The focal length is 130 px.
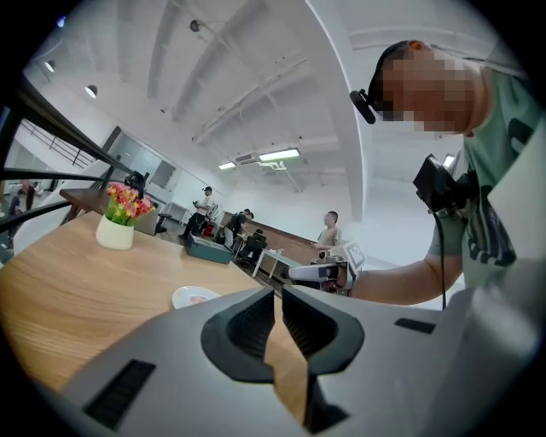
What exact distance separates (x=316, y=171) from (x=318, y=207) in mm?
1010

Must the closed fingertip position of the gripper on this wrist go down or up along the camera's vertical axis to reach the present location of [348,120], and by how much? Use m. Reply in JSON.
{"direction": "up", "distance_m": 0.918}

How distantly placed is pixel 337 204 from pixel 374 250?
4.818ft

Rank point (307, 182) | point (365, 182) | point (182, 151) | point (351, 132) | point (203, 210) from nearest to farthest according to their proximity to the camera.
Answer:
1. point (351, 132)
2. point (365, 182)
3. point (203, 210)
4. point (307, 182)
5. point (182, 151)

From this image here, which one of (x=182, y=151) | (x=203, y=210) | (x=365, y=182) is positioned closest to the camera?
(x=365, y=182)

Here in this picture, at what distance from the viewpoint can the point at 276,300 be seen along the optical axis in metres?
0.518

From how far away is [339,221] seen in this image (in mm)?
3027

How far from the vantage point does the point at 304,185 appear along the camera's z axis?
3.939m

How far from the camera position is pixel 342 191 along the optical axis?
10.573 feet

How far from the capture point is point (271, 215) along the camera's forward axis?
13.863 ft

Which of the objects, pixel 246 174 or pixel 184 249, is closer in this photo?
pixel 184 249

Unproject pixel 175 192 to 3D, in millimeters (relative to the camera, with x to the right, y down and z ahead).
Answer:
(-4116, -1152, 4479)

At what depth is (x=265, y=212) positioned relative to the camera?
14.534 ft

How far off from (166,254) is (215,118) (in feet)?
13.831

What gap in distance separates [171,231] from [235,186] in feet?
12.336

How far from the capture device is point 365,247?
2.424m

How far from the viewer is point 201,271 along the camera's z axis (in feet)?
1.480

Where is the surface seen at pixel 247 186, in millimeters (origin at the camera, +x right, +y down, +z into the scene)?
(-1208, -1489, 5488)

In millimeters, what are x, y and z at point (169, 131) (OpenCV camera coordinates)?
(-4274, -3578, 3714)

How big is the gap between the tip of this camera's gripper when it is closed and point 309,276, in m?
0.145

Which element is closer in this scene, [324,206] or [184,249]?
[184,249]

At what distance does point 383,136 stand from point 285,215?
122.31 inches

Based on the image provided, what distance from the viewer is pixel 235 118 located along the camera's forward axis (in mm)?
2797

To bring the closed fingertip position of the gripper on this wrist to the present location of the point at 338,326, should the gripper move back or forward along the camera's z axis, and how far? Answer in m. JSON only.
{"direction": "back", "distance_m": 0.053}

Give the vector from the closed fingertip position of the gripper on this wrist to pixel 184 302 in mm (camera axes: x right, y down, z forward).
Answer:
(-217, 136, 122)

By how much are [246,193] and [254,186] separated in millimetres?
494

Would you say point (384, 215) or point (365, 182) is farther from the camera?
point (384, 215)
